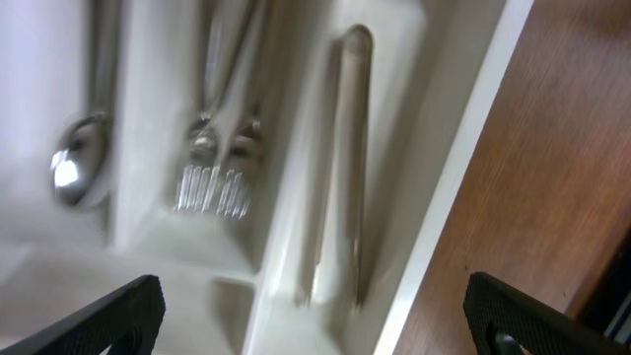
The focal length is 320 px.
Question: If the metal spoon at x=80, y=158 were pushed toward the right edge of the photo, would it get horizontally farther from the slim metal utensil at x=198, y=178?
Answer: no

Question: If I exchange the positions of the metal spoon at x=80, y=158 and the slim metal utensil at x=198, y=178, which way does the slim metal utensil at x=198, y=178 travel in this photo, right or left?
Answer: left

